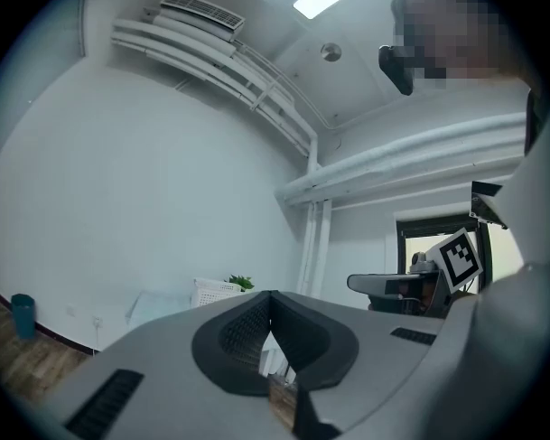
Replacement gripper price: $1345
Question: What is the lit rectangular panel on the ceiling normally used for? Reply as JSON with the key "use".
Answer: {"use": "lighting the room"}

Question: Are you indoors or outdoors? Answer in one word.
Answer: Indoors

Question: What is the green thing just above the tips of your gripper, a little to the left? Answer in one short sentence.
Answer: It is a leafy green plant.

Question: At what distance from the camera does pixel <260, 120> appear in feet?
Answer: Approx. 5.6 ft

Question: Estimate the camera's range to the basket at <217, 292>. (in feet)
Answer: Approx. 2.3 ft

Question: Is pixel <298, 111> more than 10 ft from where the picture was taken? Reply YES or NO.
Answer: NO

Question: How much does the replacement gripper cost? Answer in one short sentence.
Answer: The replacement gripper costs $1345.

